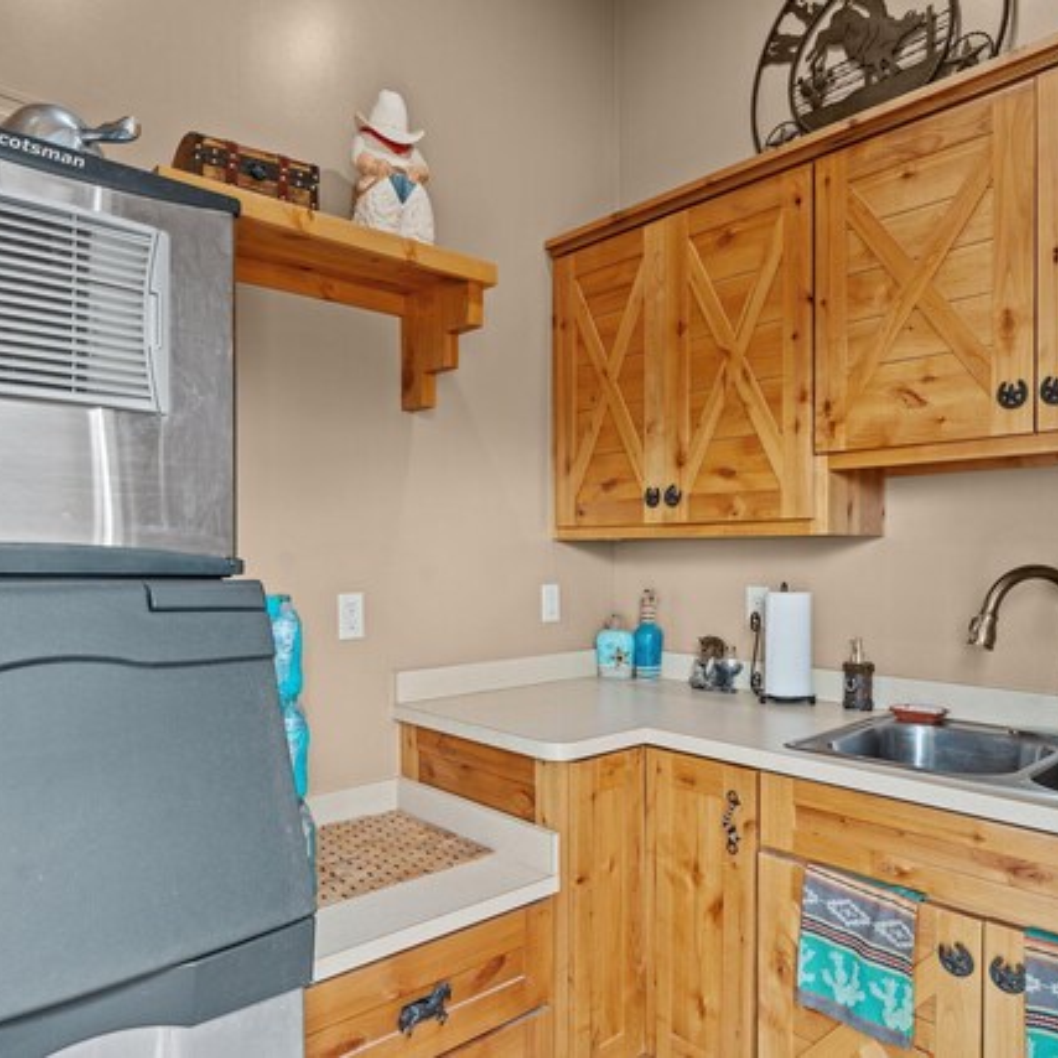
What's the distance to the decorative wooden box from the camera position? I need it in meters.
2.03 m.
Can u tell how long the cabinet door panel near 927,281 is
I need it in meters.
0.74 m.
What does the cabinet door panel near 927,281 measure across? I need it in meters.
0.47 m.
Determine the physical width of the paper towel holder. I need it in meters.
0.18 m.
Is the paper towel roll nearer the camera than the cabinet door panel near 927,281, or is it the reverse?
The cabinet door panel.
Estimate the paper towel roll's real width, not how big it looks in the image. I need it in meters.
0.12 m.
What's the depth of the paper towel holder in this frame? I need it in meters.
2.70 m.
